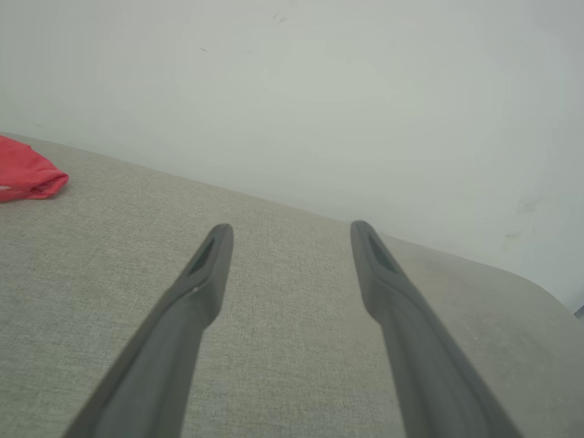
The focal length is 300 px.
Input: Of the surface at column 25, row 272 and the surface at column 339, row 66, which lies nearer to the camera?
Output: the surface at column 25, row 272
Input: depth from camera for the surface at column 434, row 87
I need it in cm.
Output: approximately 56.1 cm
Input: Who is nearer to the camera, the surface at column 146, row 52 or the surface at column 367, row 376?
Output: the surface at column 367, row 376
